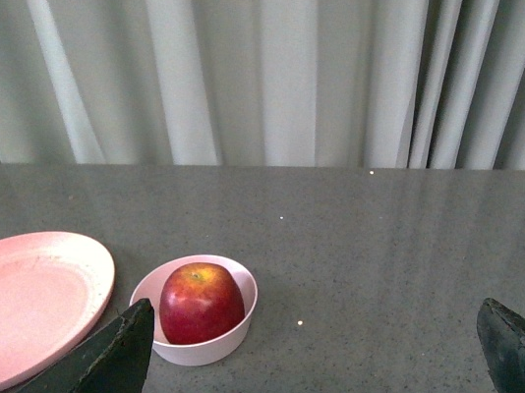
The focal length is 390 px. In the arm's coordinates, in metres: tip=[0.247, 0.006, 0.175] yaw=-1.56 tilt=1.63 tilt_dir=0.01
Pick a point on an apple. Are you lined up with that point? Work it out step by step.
Apple: at (201, 306)
Going straight down, the gripper lands: below the picture
Gap right in the picture: about -0.084 m
Gap up in the picture: about 0.191 m
Picture right, in the arm's axes = (cos(yaw), sin(yaw)) = (cos(-1.56), sin(-1.56)) = (0.011, -1.000)
Picture up, in the arm's axes = (-sin(yaw), cos(yaw)) = (1.000, 0.011)
Move = gap right * picture right + gap up * picture up = -0.084 * (0.011, -1.000) + 0.191 * (1.000, 0.011) = (0.190, 0.086) m
Goal = tip + move = (0.247, 0.006) + (0.190, 0.086) = (0.437, 0.092) m
Length of the move = sqrt(0.190^2 + 0.086^2) = 0.209 m
Lined up (within 0.02 m)? 0.209 >= 0.02, so no
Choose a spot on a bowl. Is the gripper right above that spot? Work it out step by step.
Bowl: at (207, 352)
Going straight down, the gripper lands: below the picture
Gap right in the picture: about -0.082 m
Gap up in the picture: about 0.182 m
Picture right, in the arm's axes = (cos(yaw), sin(yaw)) = (cos(-1.56), sin(-1.56)) = (0.011, -1.000)
Picture up, in the arm's axes = (-sin(yaw), cos(yaw)) = (1.000, 0.011)
Move = gap right * picture right + gap up * picture up = -0.082 * (0.011, -1.000) + 0.182 * (1.000, 0.011) = (0.181, 0.084) m
Goal = tip + move = (0.247, 0.006) + (0.181, 0.084) = (0.428, 0.090) m
Length of the move = sqrt(0.181^2 + 0.084^2) = 0.200 m
Lined up (within 0.02 m)? 0.200 >= 0.02, so no
